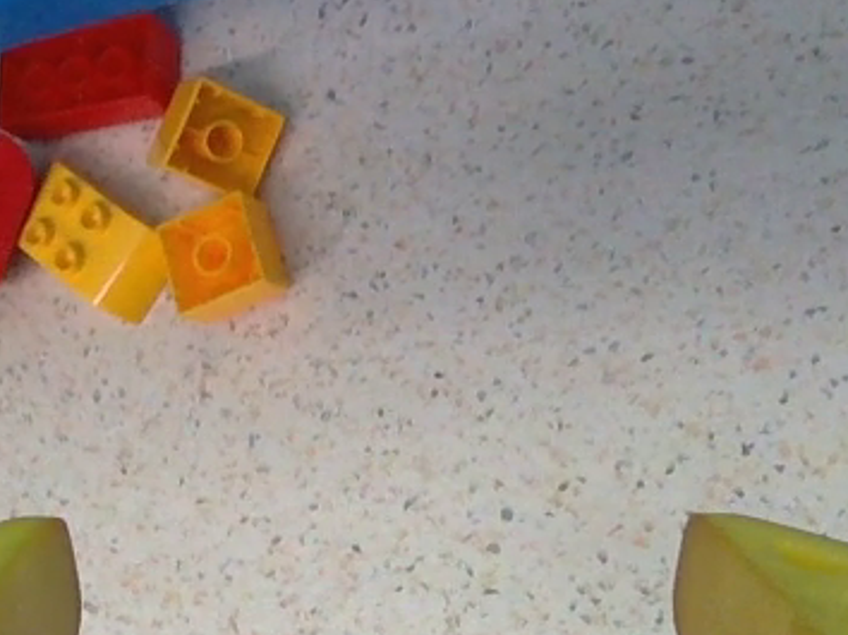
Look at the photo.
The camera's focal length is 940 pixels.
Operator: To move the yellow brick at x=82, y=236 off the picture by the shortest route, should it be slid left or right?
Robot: left
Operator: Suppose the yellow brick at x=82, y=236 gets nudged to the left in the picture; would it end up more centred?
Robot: no
